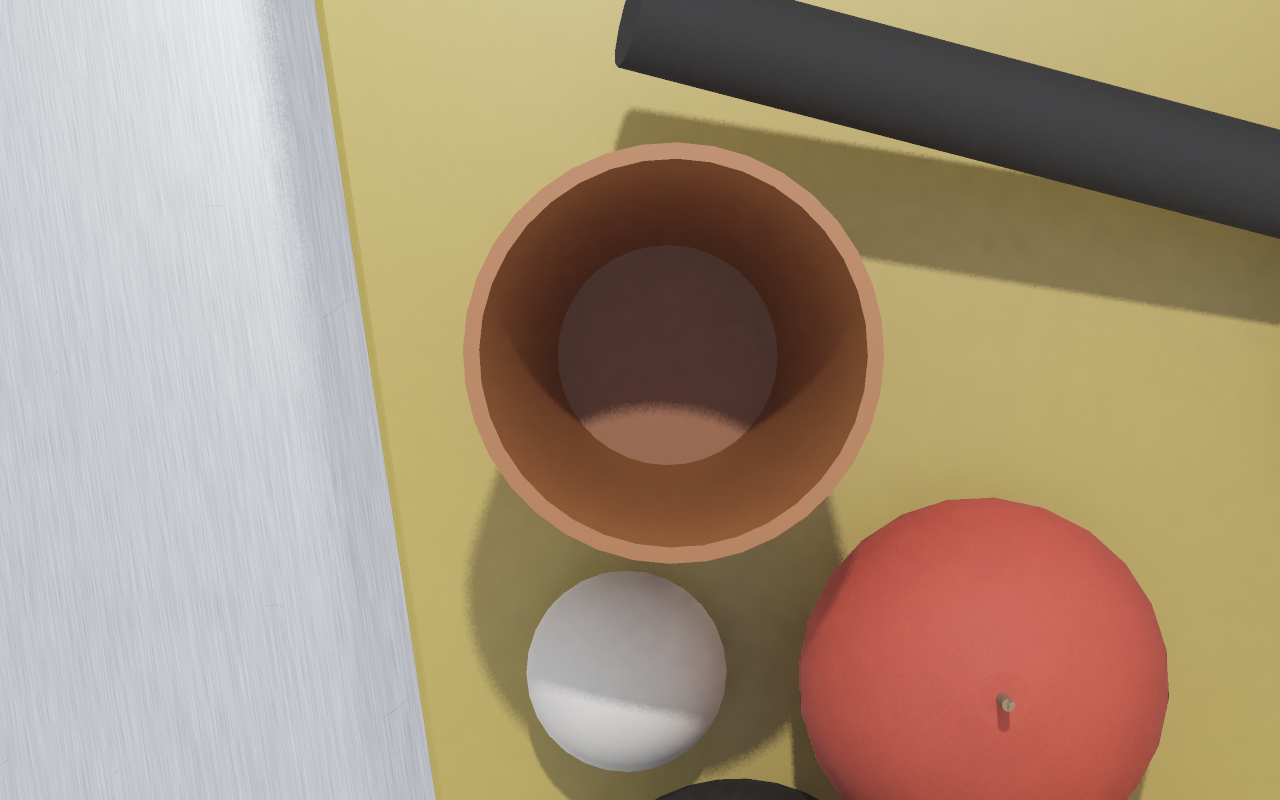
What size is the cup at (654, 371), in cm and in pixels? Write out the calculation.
Real size ≈ 7.7 cm
Opposite edges: (525, 501), (821, 204)
Size in the image = √((821 − 525)² + (501 − 204)²) = 419 px
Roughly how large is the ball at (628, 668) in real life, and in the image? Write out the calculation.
Real size ≈ 4.2 cm
Opposite edges: (556, 741), (696, 601)
Size in the image = √((696 − 556)² + (741 − 601)²) = 198 px
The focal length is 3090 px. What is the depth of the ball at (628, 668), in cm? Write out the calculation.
Depth = focal length × real size / size in the image = 3090 × 4.2 / 198 = 65.5 cm
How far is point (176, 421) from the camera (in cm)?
131.2
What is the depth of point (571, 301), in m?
0.677
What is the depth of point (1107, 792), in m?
0.624
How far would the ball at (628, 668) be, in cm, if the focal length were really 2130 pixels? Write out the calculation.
Depth = focal length × real size / size in the image = 2130 × 4.2 / 198 = 45.2 cm
